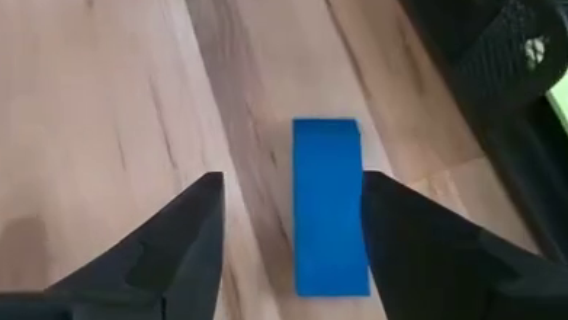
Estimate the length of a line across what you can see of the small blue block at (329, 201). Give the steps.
Actual span ~ 4.7 cm
Opposite edges: (326, 118), (333, 296)
Apparent span = sqrt((333 - 326)**2 + (296 - 118)**2) = 178 px
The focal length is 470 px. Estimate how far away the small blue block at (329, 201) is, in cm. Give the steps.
Distance from the camera = focal length * actual span / apparent span = 470 * 4.7 / 178 = 12.4 cm
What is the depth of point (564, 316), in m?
0.05
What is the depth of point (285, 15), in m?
0.16
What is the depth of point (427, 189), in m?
0.14
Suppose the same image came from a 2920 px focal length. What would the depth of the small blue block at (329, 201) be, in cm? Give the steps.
Distance from the camera = focal length * actual span / apparent span = 2920 * 4.7 / 178 = 77.1 cm
